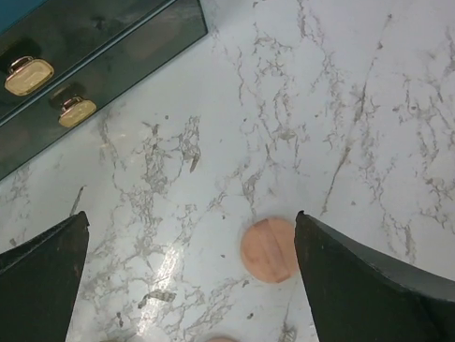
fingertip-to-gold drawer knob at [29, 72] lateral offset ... left 0.128m
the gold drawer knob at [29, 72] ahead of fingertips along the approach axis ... 0.168m
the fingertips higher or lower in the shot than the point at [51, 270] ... higher
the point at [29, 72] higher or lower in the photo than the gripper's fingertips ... higher
